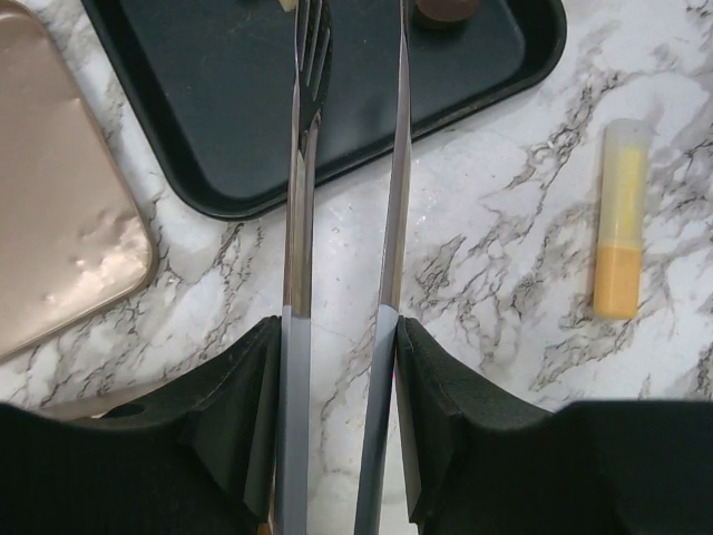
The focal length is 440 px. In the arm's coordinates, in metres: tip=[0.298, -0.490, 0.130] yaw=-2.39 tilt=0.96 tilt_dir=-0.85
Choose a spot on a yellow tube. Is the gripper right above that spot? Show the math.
Yellow tube: pixel (627, 138)
Going straight down, the gripper lands at: (340, 320)
Offset right in the picture ~ 0.169 m
Offset up in the picture ~ 0.106 m
Picture right, in the arm's axes = (cos(yaw), sin(yaw)) = (cos(-2.39), sin(-2.39)) = (-0.731, -0.683)
Picture up, in the arm's axes = (-sin(yaw), cos(yaw)) = (0.683, -0.731)
Move = offset right * picture right + offset up * picture up = 0.169 * (-0.731, -0.683) + 0.106 * (0.683, -0.731) = (-0.051, -0.193) m
New position = tip + move = (0.298, -0.490) + (-0.051, -0.193) = (0.247, -0.683) m
Distance to move = sqrt((-0.051)**2 + (-0.193)**2) = 0.200 m
Lined up (within 0.02 m)? 0.200 >= 0.02, so no
